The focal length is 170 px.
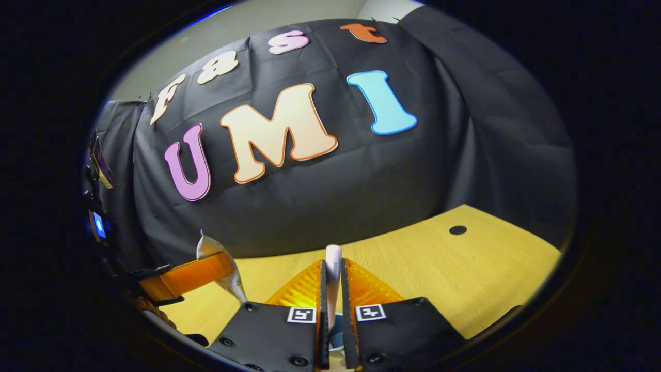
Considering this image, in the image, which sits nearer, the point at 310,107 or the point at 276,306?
the point at 276,306

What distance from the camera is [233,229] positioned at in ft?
1.736

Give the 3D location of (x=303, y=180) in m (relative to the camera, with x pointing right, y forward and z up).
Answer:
(-0.085, 0.504, 0.035)

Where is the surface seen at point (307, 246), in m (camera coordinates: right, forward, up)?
(-0.081, 0.538, -0.220)

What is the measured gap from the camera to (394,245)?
1.380 ft

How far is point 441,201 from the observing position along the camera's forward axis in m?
0.509

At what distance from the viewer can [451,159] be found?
0.486 m

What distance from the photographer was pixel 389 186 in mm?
502

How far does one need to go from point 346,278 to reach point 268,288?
1.227 feet

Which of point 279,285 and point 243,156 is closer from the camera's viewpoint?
point 279,285

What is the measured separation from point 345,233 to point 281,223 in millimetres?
218

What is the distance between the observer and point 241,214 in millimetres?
520

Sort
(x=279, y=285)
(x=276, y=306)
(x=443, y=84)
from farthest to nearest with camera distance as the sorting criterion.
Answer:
(x=443, y=84) → (x=279, y=285) → (x=276, y=306)

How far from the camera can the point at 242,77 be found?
437 millimetres

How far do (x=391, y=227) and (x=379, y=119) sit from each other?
407 mm

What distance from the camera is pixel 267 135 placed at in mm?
481

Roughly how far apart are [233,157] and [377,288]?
0.575 metres

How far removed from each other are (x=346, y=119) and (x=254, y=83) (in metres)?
0.394

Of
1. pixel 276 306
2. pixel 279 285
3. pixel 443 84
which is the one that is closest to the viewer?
pixel 276 306

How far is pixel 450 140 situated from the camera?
474mm

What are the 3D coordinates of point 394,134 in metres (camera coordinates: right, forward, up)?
(0.204, 0.478, 0.204)

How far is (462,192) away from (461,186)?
0.025 metres

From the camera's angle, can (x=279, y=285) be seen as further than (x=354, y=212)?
No
